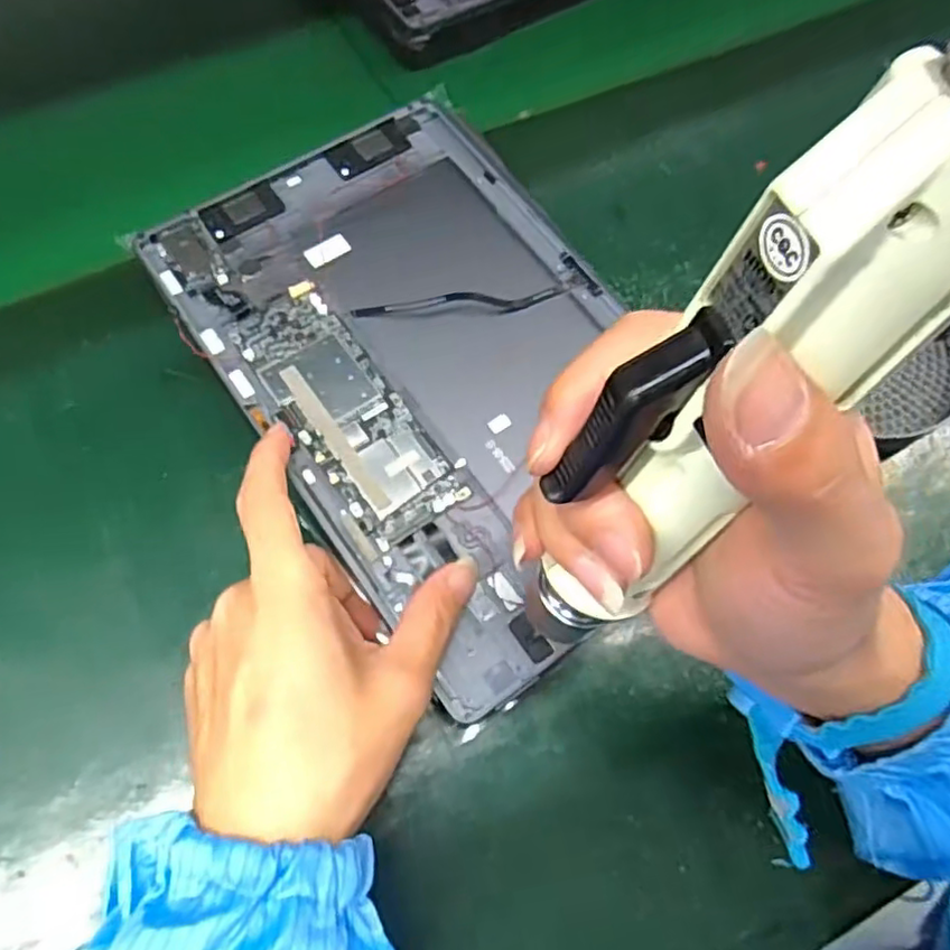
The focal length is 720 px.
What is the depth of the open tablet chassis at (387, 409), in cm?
31.1
